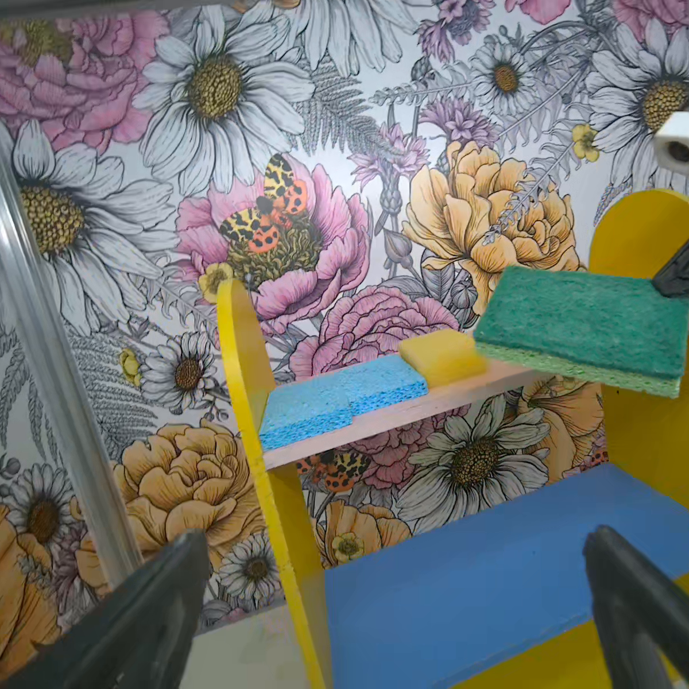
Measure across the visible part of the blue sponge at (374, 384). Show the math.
Physical span ≈ 7.3 cm
Edge pixels: (345, 393), (416, 372)
Apparent span = sqrt((416 - 345)^2 + (393 - 372)^2) = 74 px
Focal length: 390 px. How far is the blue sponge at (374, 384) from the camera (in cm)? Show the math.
Distance = focal length * physical span / apparent span = 390 * 7.3 / 74 = 38.5 cm
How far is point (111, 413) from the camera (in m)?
0.631
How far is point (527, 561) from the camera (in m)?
0.492
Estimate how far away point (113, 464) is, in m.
0.641
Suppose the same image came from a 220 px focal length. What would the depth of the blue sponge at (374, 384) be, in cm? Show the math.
Distance = focal length * physical span / apparent span = 220 * 7.3 / 74 = 21.7 cm
